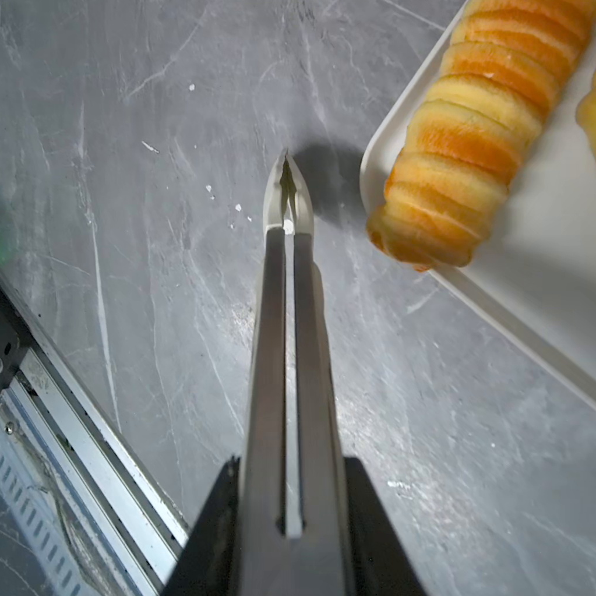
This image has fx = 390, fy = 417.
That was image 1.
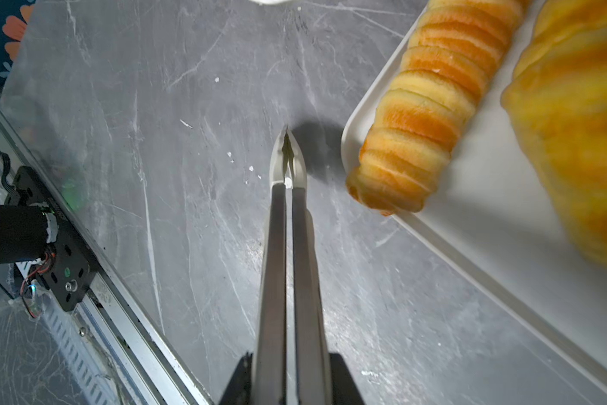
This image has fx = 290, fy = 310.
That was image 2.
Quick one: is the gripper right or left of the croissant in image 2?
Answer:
left
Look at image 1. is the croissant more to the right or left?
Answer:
right
